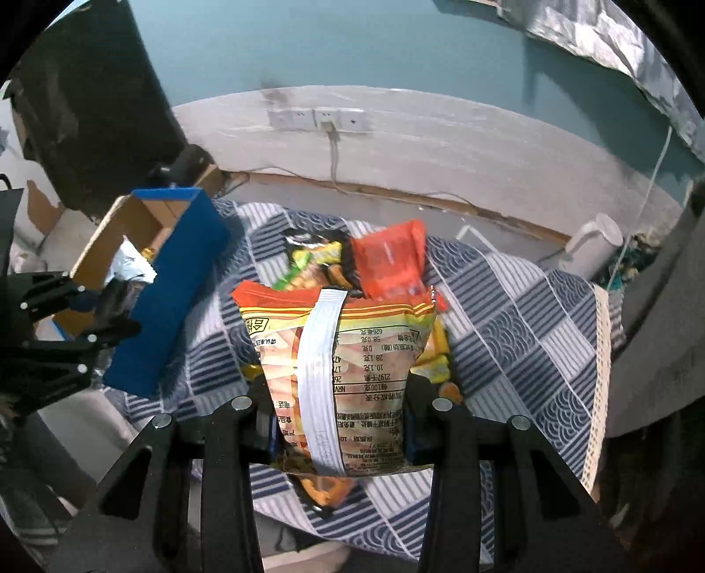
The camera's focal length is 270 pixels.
The photo places point (352, 145) at a depth of 0.81 meters.
Between point (458, 321) and point (387, 394), the nearer to the camera turns out to be point (387, 394).
In this image, point (513, 319) is behind point (109, 324) by roughly 0.17 meters.
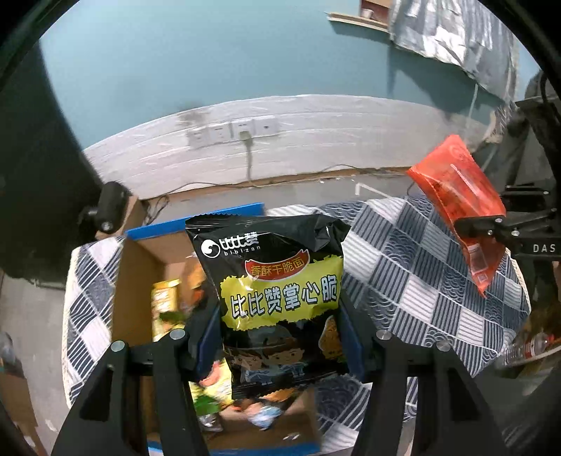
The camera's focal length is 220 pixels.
The photo places point (302, 250) at a depth of 0.10 meters.
Between point (138, 341) and point (323, 371), the nearer to the camera turns out to be point (323, 371).
In this image, point (345, 126) is behind point (137, 105) by roughly 0.23 meters.
